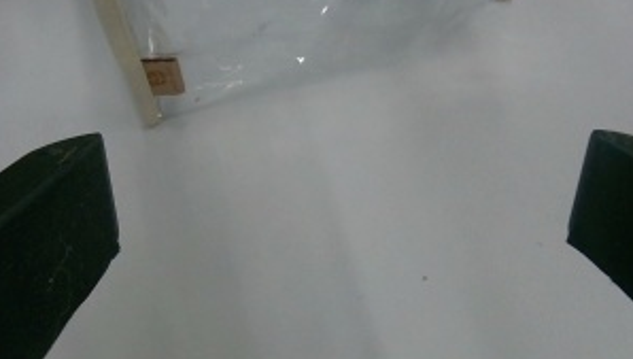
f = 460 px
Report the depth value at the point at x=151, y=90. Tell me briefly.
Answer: That's 24.5 cm.
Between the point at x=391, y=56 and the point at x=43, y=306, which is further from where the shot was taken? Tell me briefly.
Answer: I'd go with the point at x=391, y=56.
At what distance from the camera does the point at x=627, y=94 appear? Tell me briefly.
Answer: Roughly 27.5 cm.
